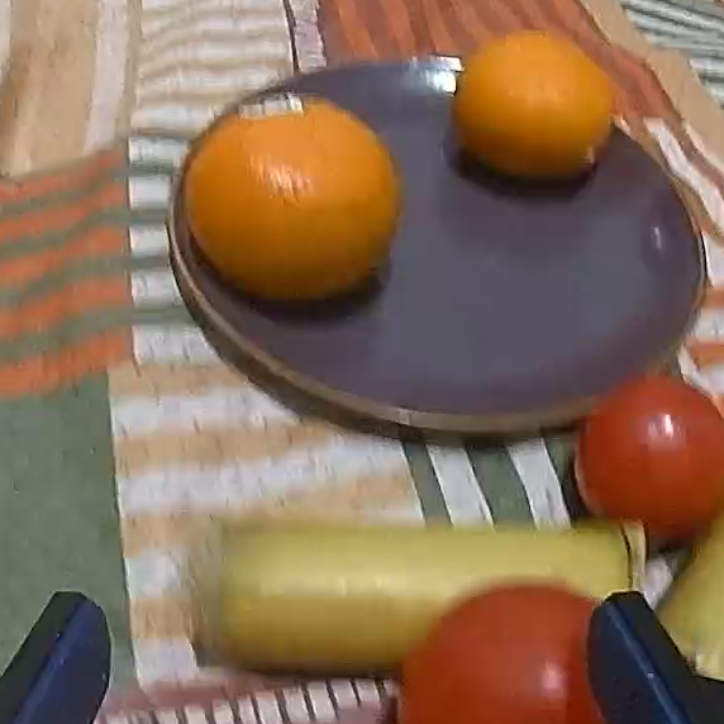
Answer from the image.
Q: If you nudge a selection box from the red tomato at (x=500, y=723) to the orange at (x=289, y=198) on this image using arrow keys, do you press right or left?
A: left
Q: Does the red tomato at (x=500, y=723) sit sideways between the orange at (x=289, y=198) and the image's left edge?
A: no
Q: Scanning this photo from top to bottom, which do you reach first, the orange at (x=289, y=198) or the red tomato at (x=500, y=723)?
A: the orange
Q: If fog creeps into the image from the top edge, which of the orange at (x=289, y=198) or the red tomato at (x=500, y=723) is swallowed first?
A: the orange
